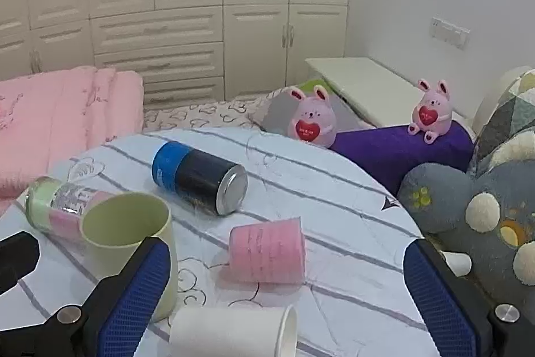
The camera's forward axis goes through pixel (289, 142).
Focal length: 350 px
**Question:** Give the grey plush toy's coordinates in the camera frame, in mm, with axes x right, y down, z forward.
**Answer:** (513, 155, 599)

